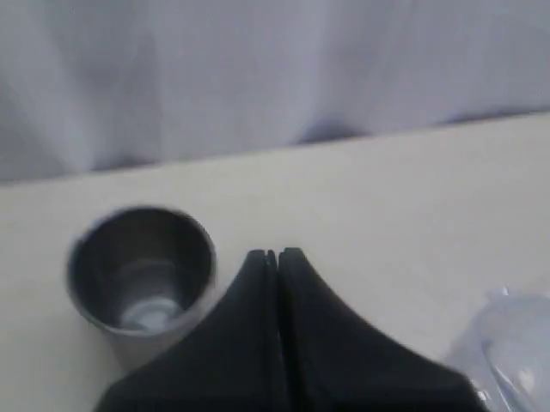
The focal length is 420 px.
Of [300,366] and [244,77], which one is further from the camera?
[244,77]

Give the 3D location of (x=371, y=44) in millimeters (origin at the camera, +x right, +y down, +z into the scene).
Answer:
(105, -152, 453)

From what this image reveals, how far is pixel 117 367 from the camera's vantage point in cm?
32.6

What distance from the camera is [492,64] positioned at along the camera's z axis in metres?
0.539

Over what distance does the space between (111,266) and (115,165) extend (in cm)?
18.0

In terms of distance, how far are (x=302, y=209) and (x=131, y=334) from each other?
9.42 inches

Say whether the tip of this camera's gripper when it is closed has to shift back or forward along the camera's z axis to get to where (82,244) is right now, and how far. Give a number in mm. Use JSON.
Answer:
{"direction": "forward", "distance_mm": 148}

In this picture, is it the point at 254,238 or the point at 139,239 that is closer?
the point at 139,239

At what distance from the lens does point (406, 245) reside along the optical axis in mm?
446

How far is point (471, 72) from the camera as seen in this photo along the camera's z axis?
53.7 cm

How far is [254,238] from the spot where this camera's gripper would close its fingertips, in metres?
0.301

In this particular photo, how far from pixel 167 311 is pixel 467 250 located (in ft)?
1.032

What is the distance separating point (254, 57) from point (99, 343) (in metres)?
0.284

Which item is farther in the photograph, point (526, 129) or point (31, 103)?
point (526, 129)

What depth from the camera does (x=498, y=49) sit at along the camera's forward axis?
1.711 feet

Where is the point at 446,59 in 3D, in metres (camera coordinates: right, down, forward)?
(0.205, -0.151, 0.506)

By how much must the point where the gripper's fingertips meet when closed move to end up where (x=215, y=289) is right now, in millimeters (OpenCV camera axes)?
(-53, 60, 257)

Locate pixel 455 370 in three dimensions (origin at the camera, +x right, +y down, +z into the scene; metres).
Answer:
(0.157, 0.158, 0.367)

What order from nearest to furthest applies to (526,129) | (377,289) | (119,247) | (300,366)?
(300,366)
(119,247)
(377,289)
(526,129)

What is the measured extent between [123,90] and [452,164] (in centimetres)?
39.8

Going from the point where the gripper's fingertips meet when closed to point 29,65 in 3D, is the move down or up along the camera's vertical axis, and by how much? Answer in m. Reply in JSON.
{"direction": "up", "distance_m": 0.127}

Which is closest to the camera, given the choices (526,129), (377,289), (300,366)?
(300,366)

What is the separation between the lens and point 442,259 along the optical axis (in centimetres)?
44.0

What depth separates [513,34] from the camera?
20.16 inches

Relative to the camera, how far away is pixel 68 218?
0.401 metres

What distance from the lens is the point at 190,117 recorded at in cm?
43.1
